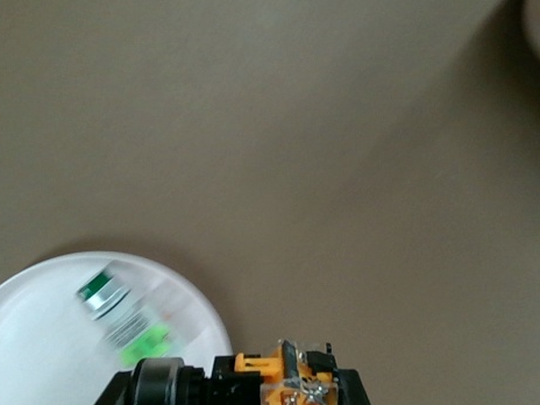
Seen from the camera, the surface at (412,375) lies at a depth of 14.8 inches.
Checking the surface at (313,379) against the surface at (141,29), the one with less depth is the surface at (313,379).
Straight-line distance, the surface at (356,191) to the surface at (412,375): 6.5 inches.
The surface at (345,93) appears at a camera distance of 13.7 inches.
From the camera's viewpoint, the farther of the surface at (107,400) and the surface at (356,191) is the surface at (356,191).
The photo places the surface at (478,2) at a depth of 14.5 inches.
